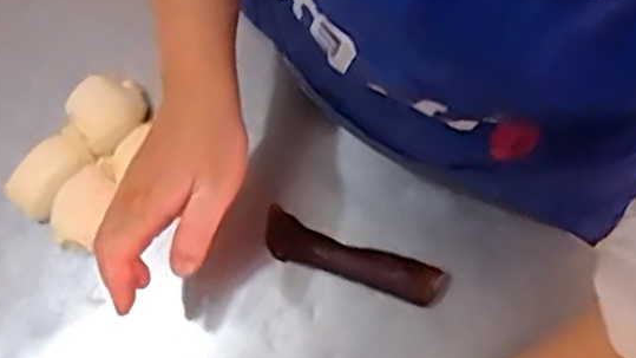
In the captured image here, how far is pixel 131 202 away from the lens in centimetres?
50.0

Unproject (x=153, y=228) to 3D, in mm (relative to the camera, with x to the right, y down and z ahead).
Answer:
(-102, 31, 497)

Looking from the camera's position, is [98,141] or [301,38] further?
[98,141]

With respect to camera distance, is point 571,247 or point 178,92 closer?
point 178,92

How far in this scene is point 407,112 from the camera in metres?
0.492

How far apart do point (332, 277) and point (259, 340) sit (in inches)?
2.90

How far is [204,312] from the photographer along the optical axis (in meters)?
0.619

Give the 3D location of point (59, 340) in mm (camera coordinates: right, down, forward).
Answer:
(-201, 126, 624)

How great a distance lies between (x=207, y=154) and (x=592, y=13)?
0.954 ft

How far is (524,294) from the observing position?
624 mm

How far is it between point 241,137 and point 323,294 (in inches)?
6.86

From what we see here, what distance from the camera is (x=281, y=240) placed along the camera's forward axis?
0.619 metres

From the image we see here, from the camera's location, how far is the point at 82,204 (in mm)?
631

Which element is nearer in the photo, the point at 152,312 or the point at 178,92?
the point at 178,92

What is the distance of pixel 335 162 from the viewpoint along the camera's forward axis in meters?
0.654

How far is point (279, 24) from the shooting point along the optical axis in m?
0.536

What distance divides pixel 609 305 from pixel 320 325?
25.7 cm

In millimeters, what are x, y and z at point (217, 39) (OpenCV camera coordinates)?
(-62, -87, 498)

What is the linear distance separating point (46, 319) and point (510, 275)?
36.3 cm

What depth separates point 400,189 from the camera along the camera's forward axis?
64.2cm

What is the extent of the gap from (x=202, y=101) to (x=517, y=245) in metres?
0.282
